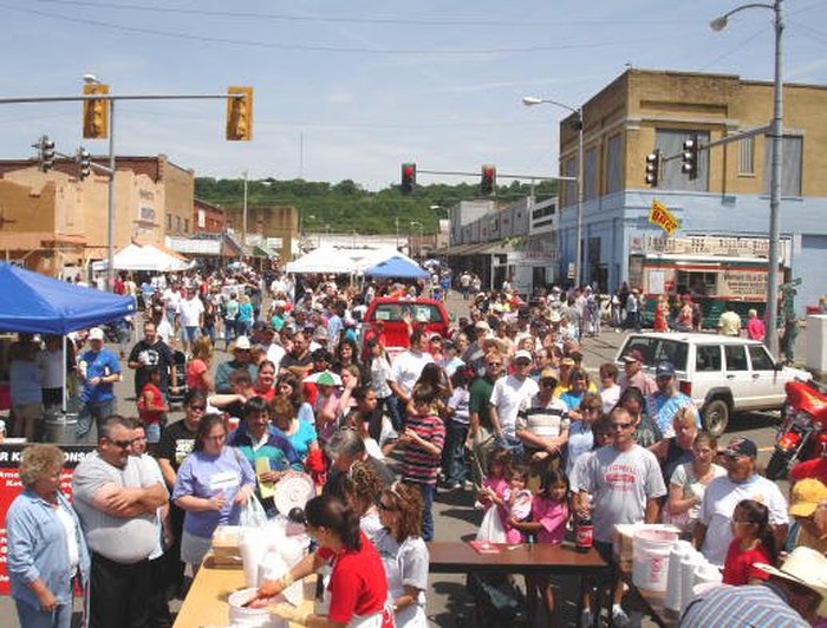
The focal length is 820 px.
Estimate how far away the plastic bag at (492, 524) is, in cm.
635.7
